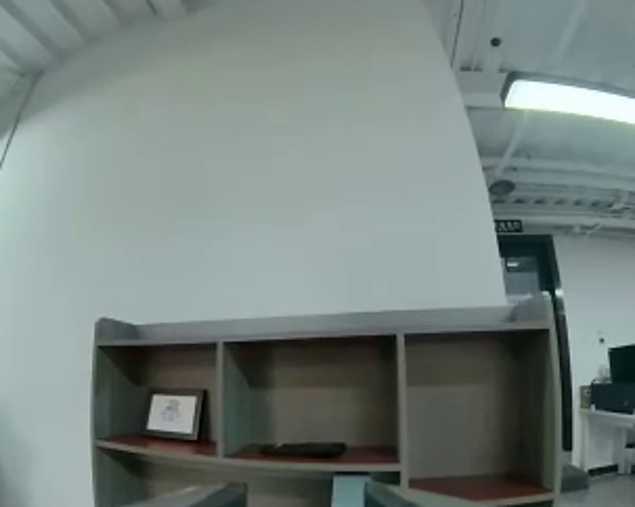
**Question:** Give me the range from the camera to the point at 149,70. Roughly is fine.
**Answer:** 1100 millimetres

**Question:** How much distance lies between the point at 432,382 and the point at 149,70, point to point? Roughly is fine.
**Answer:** 1396 millimetres

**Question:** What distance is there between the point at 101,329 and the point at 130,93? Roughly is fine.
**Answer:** 936 millimetres

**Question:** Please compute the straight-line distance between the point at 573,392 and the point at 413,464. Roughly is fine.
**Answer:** 3261 millimetres

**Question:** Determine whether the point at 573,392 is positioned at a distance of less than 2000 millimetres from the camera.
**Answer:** no

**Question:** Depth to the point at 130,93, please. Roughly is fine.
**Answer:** 1065 millimetres

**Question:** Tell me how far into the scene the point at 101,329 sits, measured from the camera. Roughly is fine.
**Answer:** 578 millimetres

